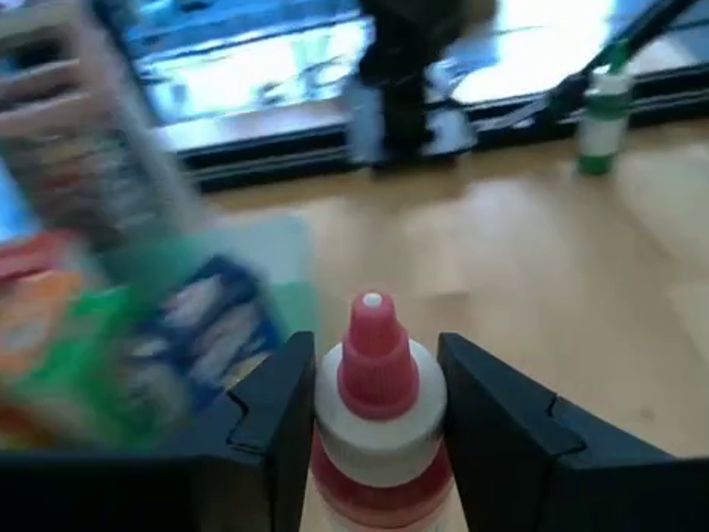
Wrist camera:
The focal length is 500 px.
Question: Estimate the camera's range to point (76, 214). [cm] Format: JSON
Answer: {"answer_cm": 39.8}

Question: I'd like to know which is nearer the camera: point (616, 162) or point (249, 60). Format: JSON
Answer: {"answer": "point (616, 162)"}

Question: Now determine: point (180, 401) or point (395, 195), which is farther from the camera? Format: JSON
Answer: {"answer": "point (395, 195)"}

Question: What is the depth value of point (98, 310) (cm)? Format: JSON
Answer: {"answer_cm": 28.1}

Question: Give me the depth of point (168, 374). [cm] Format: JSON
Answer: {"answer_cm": 26.2}

